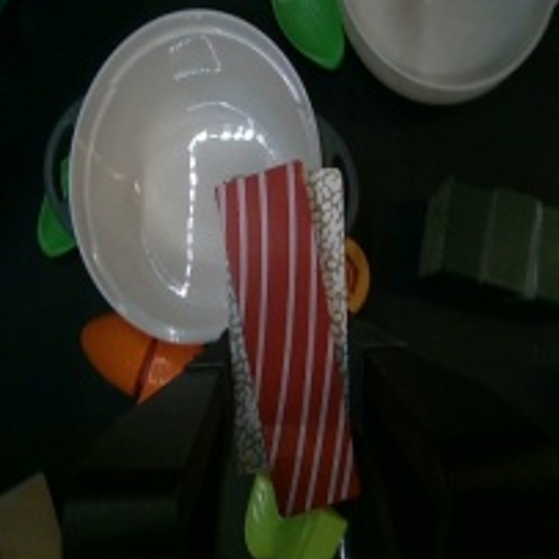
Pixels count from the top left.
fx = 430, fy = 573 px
From the viewpoint of this photo, the spot at column 428, row 172 is 231 millimeters away.
The spot at column 15, row 359 sits 236 millimeters from the camera.
Seen from the camera, the spot at column 4, row 89 lies at a depth of 243 millimeters.
The distance between the lens and the spot at column 56, row 97 is 242 millimeters.
Relative to the camera, the spot at column 499, row 174 sits at a depth of 230 millimeters.
The distance separating the spot at column 389, row 298 and the spot at column 4, row 89 is roughly 234 millimeters.
The estimated depth of the spot at column 389, row 298 from the camera is 229 millimeters.
The spot at column 26, row 403 has a depth from the camera of 234 millimeters.
